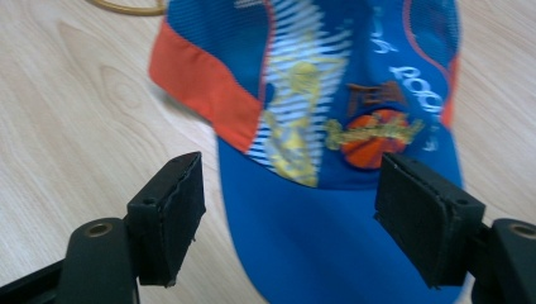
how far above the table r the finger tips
Around 2.5 inches
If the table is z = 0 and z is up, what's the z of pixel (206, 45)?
Around 1.6 inches
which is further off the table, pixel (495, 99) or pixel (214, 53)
Pixel (214, 53)
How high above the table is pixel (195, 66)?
Around 1.2 inches
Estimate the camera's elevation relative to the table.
Around 6.7 inches
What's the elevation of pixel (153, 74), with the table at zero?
Around 0.9 inches
